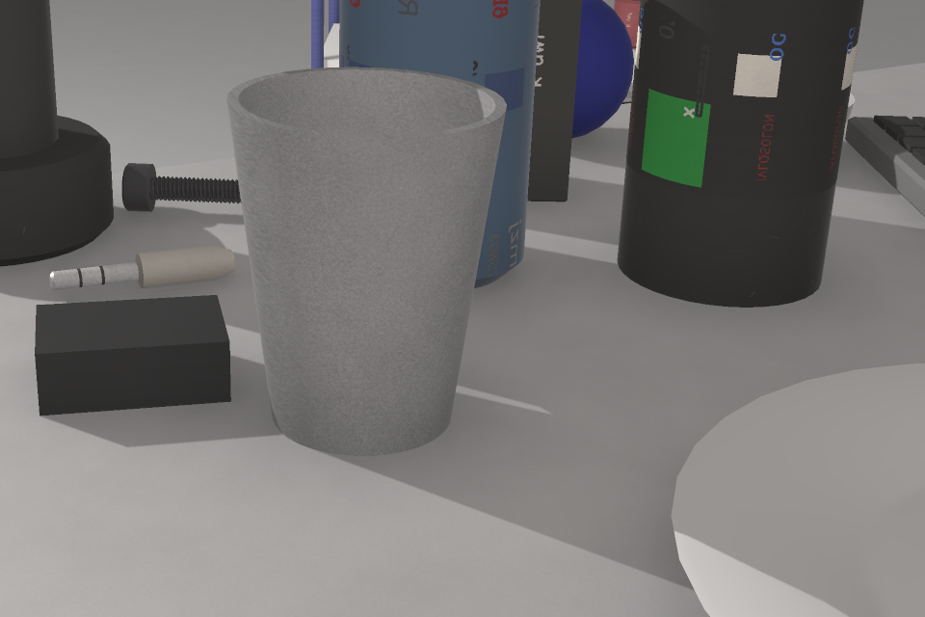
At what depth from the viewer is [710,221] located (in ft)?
1.618

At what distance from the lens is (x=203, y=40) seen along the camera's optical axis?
4.264m

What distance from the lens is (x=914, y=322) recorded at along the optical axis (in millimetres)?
498

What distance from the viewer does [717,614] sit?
30.3cm

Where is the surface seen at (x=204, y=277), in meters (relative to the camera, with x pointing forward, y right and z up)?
(0.499, -0.090, 0.011)

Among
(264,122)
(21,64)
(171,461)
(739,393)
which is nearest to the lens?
(264,122)

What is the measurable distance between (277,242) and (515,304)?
5.76 inches

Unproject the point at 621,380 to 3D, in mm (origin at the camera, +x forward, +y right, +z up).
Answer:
(444, 49, -22)

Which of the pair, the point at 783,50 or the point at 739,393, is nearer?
the point at 739,393

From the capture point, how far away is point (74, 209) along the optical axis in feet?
1.691

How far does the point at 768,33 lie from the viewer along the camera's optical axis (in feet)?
1.530

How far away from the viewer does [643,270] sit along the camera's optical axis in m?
0.516

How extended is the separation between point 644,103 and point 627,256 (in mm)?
58

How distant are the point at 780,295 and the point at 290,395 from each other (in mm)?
199

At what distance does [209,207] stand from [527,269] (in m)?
0.138

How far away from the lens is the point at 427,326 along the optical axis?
14.88 inches

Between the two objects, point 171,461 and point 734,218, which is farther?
point 734,218

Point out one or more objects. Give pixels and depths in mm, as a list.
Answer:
- block [131, 355]: 405 mm
